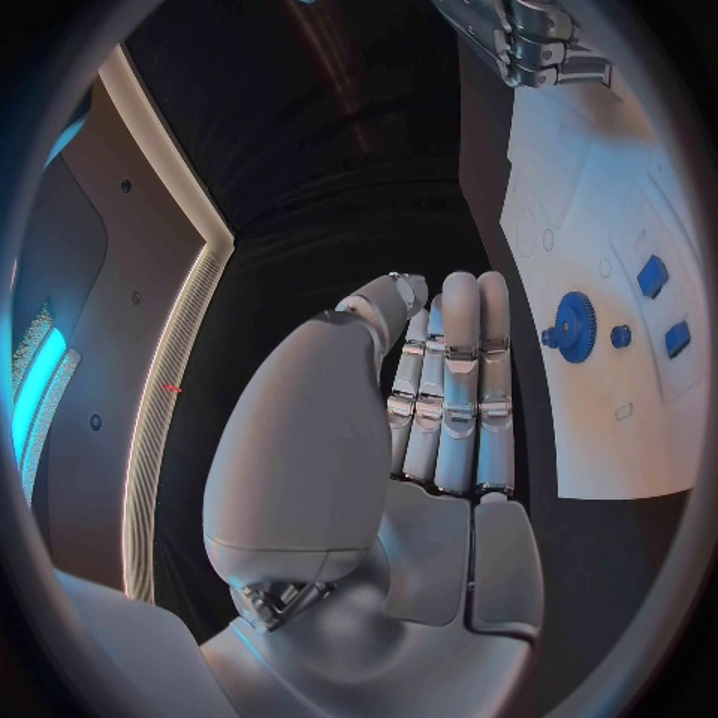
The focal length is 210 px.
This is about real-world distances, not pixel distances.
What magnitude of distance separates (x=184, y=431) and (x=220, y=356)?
55.0 centimetres

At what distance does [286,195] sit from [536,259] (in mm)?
1610

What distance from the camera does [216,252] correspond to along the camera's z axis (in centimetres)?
144.6

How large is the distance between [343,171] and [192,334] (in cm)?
151.6

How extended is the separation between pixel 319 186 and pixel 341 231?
413 mm

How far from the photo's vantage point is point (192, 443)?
105.0 cm

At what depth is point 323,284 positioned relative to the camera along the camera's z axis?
983 millimetres

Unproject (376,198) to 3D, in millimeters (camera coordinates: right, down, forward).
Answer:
(82, -735, 1016)

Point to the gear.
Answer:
(575, 320)

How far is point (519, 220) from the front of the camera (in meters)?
0.248

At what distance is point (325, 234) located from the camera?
110.4 centimetres

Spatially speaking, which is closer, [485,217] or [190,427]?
[485,217]

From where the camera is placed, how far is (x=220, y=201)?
139.6 centimetres

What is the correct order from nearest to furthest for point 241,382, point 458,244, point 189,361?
1. point 458,244
2. point 241,382
3. point 189,361

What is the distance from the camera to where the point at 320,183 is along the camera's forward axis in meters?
1.163

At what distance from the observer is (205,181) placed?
1.243 meters

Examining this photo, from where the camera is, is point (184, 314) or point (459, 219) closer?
point (459, 219)

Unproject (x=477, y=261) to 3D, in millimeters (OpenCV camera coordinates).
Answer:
(483, -327, 724)
